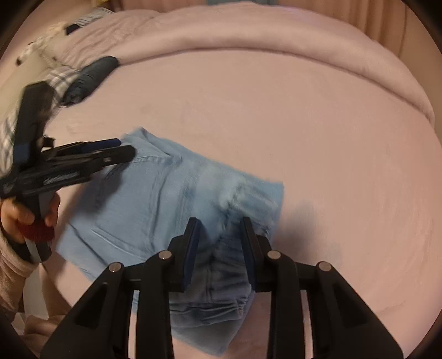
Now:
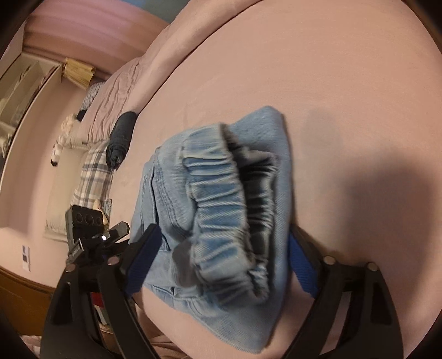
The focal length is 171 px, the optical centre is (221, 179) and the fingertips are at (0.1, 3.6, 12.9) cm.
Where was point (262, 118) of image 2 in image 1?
[275, 191]
